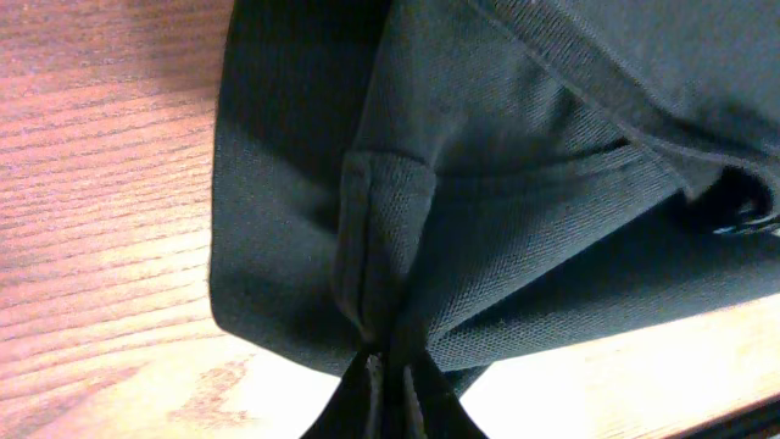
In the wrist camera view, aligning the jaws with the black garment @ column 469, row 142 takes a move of 3 centimetres right and 3 centimetres up.
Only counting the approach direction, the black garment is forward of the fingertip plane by 7 centimetres.
